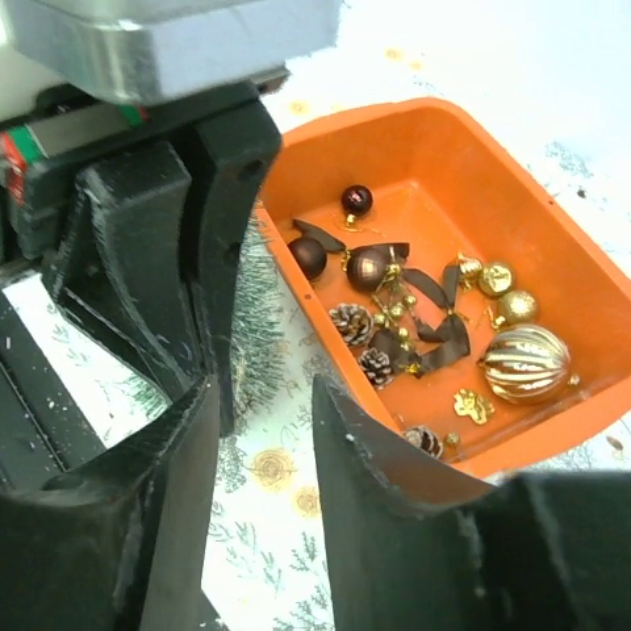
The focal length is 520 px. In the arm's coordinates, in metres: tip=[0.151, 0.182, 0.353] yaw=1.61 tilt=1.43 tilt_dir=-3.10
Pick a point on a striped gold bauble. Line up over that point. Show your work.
Striped gold bauble: pixel (523, 362)
Going straight down, the gripper lands at: (264, 555)
Gap right in the picture ≈ 0.231 m
Gap up in the picture ≈ 0.148 m
Picture right, in the arm's axes = (cos(yaw), sin(yaw)) = (cos(1.61), sin(1.61)) = (-0.039, 0.999)
Picture up, in the arm's axes = (-sin(yaw), cos(yaw)) = (-0.999, -0.039)
Move = gap right * picture right + gap up * picture up = 0.231 * (-0.039, 0.999) + 0.148 * (-0.999, -0.039) = (-0.157, 0.225) m
New position = tip + move = (0.151, 0.182) + (-0.157, 0.225) = (-0.006, 0.407) m
Distance to move = sqrt((-0.157)^2 + 0.225^2) = 0.274 m
Already lined up (within 0.02 m)? 0.274 >= 0.02, so no
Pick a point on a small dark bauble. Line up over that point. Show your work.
Small dark bauble: pixel (310, 255)
Going straight down, the gripper lands at: (264, 555)
Gap right in the picture ≈ 0.048 m
Gap up in the picture ≈ 0.282 m
Picture right, in the arm's axes = (cos(yaw), sin(yaw)) = (cos(1.61), sin(1.61)) = (-0.039, 0.999)
Picture up, in the arm's axes = (-sin(yaw), cos(yaw)) = (-0.999, -0.039)
Move = gap right * picture right + gap up * picture up = 0.048 * (-0.039, 0.999) + 0.282 * (-0.999, -0.039) = (-0.284, 0.037) m
New position = tip + move = (0.151, 0.182) + (-0.284, 0.037) = (-0.133, 0.219) m
Distance to move = sqrt((-0.284)^2 + 0.037^2) = 0.286 m
Already lined up (within 0.02 m)? 0.286 >= 0.02, so no
